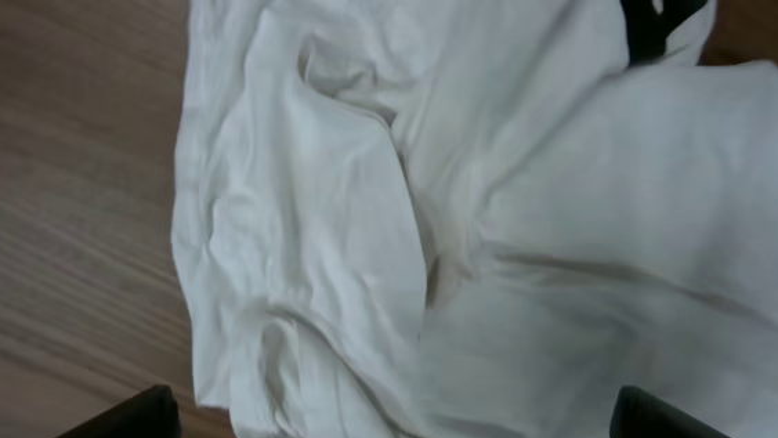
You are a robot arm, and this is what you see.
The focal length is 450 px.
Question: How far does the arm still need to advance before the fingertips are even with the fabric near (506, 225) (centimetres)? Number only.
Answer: 16.0

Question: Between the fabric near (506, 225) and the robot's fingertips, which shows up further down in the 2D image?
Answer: the robot's fingertips

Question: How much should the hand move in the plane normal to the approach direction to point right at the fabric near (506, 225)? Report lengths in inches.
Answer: 2.4 right and 1.0 down

